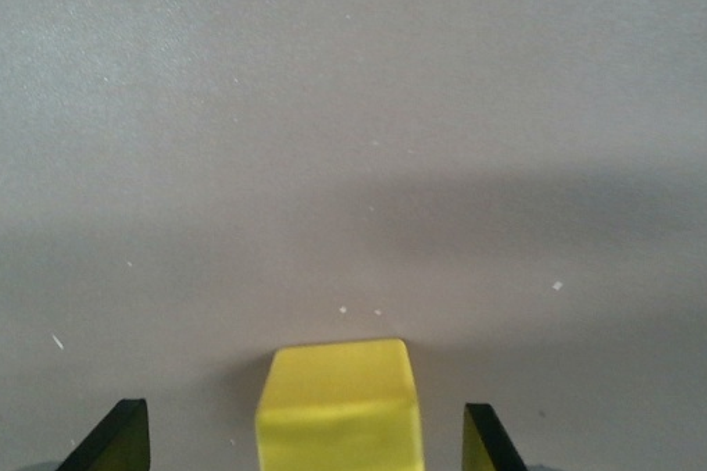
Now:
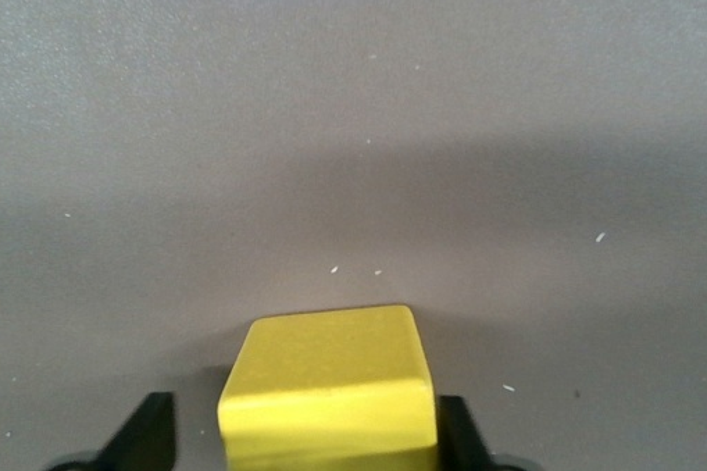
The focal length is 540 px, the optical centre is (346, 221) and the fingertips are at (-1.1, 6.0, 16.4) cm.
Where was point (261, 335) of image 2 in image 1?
[284, 362]
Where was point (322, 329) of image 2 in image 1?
[333, 358]
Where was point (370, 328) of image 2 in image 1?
[370, 358]
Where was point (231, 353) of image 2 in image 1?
[259, 377]
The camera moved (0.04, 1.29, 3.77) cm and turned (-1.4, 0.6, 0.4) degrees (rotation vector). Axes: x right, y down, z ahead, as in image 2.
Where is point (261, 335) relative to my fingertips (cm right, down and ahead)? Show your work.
Same point in image 1: (284, 362)
Lens distortion: small, but there's too little parallax to triangulate reliably
Depth: about 15.6 cm
Right of the camera = (x - centre x) * depth / focal length = (261 - 346) * 15.6 / 540 = -2.5 cm
Down from the camera = (y - centre y) * depth / focal length = (335 - 221) * 15.6 / 540 = 3.3 cm
Offset = (right, down, depth) - fingertips = (-2.5, 3.3, 15.6) - (-1.1, 6.0, 16.4) = (-1.4, -2.7, -0.8) cm
Between the fingers? no
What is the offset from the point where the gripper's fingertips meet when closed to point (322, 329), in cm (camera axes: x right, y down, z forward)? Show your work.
Same point in image 1: (333, 358)
Lens distortion: small
Without the rotation = (333, 358) rotated by (1.4, -0.6, -0.4) degrees = (328, 344)
Disparity in y = 344 - 329 = 15 px
Pixels from centre = 344 - 221 = 123 px
Depth = (focal length * move down - pixels from centre * move ahead) / disparity = (540 * 1.29 - 123 * 3.77) / 15 = (696.6 - 463.71) / 15 = 232.89 / 15 = 15.5 cm
Right of the camera = (x - centre x) * depth / focal length = (322 - 346) * 15.5 / 540 = -0.7 cm
Down from the camera = (y - centre y) * depth / focal length = (329 - 221) * 15.5 / 540 = 3.1 cm
Offset = (right, down, depth) - fingertips = (-0.7, 3.1, 15.5) - (-1.1, 6.0, 16.4) = (0.4, -2.9, -0.9) cm
Between the fingers? no
